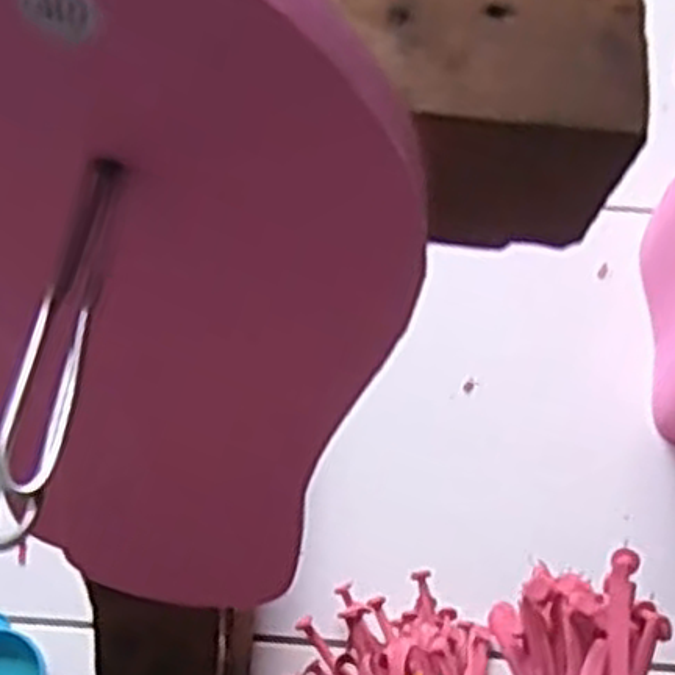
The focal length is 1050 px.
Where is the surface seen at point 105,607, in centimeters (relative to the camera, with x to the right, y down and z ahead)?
(-10.6, 12.3, 46.7)

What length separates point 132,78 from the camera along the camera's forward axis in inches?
6.82

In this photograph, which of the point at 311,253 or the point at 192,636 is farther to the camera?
the point at 192,636

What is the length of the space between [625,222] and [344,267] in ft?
2.55

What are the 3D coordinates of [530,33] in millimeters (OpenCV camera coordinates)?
(38, -59, 222)

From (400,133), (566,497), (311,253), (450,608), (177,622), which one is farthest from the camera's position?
(566,497)

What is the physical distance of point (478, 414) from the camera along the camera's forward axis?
81.6cm

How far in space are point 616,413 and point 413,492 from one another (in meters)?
0.18

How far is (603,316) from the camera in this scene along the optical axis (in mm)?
877

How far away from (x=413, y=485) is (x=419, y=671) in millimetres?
158

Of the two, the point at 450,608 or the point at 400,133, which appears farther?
the point at 450,608

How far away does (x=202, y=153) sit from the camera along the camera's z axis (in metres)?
0.19

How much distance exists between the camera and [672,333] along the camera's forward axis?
80.0 centimetres

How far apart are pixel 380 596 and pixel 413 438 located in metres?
0.14

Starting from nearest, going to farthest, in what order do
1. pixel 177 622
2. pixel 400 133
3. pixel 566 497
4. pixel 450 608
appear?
pixel 400 133 < pixel 177 622 < pixel 450 608 < pixel 566 497

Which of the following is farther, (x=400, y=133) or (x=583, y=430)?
(x=583, y=430)

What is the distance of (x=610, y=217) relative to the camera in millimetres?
944

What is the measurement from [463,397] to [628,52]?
61.1 cm

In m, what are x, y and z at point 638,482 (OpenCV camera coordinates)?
(0.225, 0.110, 0.795)

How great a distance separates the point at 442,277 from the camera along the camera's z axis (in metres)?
0.86

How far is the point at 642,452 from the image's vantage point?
809mm

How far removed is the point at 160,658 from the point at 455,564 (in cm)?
31.4

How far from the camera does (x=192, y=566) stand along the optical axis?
326 millimetres
